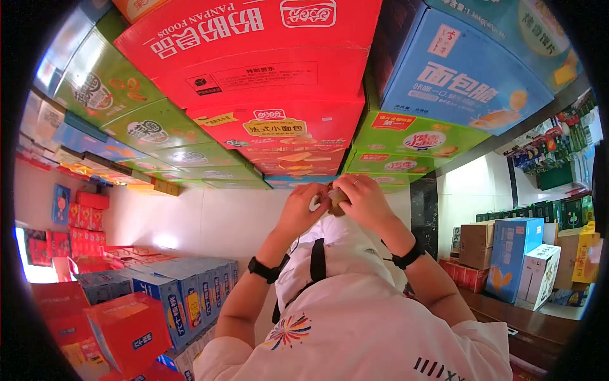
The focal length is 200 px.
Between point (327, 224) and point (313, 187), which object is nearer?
point (313, 187)

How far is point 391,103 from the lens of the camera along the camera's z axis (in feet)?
1.174

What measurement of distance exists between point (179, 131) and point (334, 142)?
47.0 centimetres

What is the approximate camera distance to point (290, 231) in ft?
1.140

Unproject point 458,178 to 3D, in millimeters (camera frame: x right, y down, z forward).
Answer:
(1277, -88, 1329)

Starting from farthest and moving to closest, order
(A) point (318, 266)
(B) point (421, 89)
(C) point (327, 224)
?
(C) point (327, 224) > (A) point (318, 266) > (B) point (421, 89)

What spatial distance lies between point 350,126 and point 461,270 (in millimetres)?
1215

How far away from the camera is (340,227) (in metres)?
0.711

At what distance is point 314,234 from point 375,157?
46.8 centimetres

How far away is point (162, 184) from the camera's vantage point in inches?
43.81

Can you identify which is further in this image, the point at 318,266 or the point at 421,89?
the point at 318,266

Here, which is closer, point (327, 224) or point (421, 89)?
point (421, 89)

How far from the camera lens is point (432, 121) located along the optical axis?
0.396m

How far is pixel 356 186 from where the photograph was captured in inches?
12.43

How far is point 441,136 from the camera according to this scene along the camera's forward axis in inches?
18.19

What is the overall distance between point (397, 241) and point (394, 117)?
10.95 inches

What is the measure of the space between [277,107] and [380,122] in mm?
244

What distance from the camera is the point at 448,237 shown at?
1232 millimetres

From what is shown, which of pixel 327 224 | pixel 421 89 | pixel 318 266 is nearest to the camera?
pixel 421 89

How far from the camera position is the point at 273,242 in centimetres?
34.2

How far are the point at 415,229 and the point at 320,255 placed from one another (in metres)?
1.136

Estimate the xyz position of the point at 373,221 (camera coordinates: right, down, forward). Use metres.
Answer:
(0.107, 0.056, 0.319)

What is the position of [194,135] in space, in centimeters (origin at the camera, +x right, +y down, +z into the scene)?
(-35.9, -16.5, 51.2)
